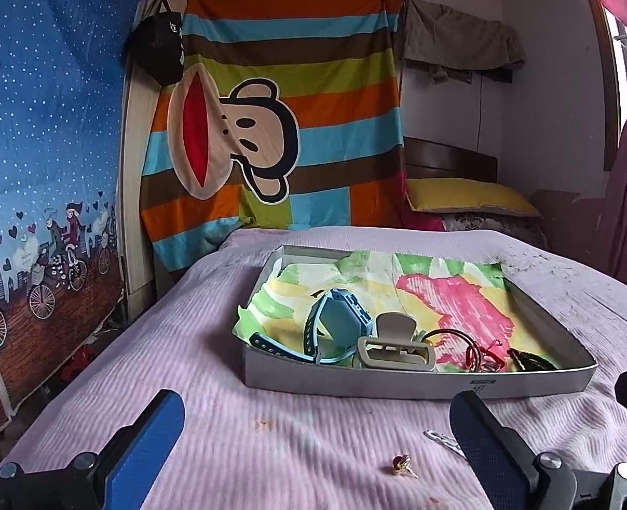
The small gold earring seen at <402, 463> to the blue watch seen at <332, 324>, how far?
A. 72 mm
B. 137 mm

B.

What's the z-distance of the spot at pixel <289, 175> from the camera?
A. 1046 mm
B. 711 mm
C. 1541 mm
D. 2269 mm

C.

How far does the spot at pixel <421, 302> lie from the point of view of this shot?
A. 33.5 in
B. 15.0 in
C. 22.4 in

B.

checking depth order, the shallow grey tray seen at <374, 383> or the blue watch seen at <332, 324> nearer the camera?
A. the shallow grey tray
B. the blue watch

A.

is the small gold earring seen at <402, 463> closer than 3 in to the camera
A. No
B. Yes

A.

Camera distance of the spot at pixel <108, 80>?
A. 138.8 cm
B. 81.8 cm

B.

